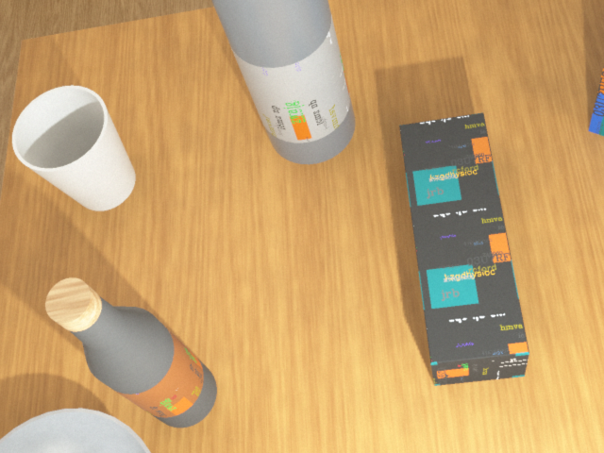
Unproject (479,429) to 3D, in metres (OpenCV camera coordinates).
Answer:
(0.143, 0.163, 0.649)

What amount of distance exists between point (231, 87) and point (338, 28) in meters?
0.13

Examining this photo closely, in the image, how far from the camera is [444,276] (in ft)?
2.10

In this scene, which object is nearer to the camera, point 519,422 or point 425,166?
point 519,422

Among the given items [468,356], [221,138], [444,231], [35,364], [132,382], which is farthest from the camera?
[221,138]

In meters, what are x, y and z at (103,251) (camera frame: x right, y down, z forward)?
(-0.194, 0.024, 0.788)

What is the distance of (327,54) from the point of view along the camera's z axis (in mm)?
669

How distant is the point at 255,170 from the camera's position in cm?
79.7

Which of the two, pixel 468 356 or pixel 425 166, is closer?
pixel 468 356

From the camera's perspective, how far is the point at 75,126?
792mm

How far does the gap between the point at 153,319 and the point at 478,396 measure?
0.892 ft

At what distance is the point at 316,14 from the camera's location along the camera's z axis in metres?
0.62

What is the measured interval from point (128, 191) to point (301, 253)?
192 mm

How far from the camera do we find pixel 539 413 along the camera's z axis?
0.65 metres

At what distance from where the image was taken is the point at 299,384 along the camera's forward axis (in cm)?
69.3

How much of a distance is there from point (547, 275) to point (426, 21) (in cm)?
30.3

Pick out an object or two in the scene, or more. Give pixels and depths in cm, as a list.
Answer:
- cup [67,139]: 79.8 cm
- bottle [135,355]: 56.1 cm

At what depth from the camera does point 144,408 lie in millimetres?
636
